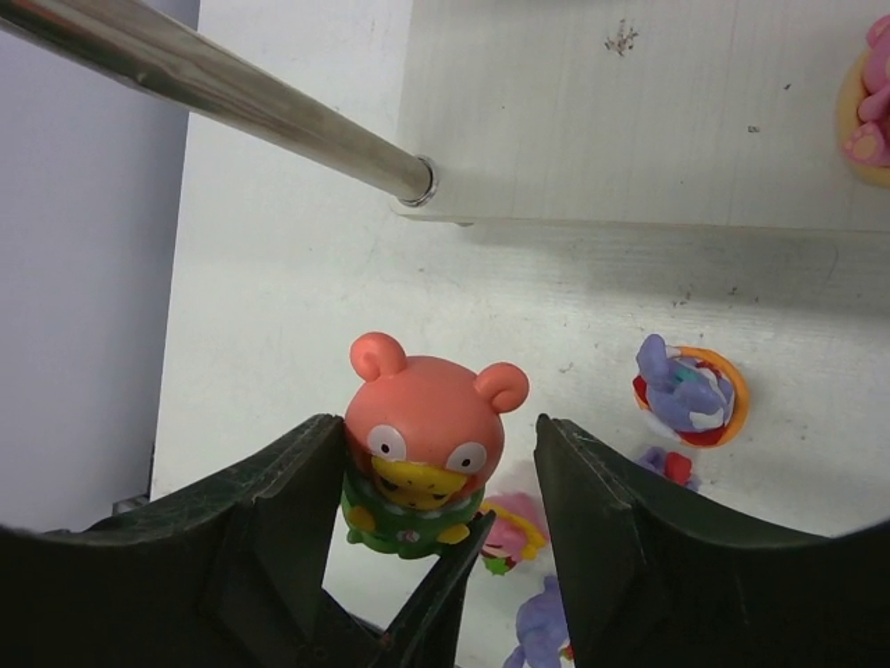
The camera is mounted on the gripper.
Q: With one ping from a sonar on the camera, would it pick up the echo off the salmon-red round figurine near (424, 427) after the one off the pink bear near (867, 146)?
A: no
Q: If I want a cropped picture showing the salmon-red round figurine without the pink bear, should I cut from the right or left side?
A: right
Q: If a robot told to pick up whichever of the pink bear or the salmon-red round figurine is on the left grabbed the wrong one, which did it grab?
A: the pink bear
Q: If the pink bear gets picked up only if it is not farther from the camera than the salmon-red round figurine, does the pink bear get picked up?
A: no
